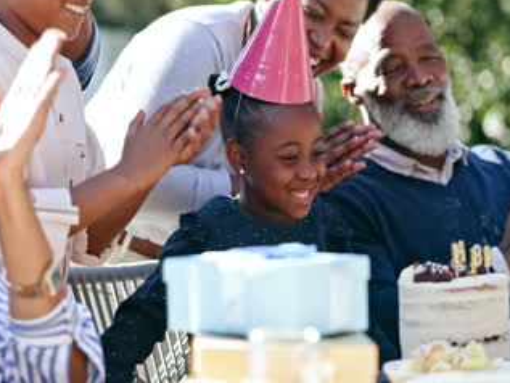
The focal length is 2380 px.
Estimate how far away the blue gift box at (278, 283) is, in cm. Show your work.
Opposite edges: (166, 291), (368, 287)
True size ≈ 30.3 cm
Apparent size = √((368 − 166)² + (291 − 287)²) = 202 px
Depth = focal length × true size / apparent size = 2380 × 30.3 / 202 = 357.0 cm
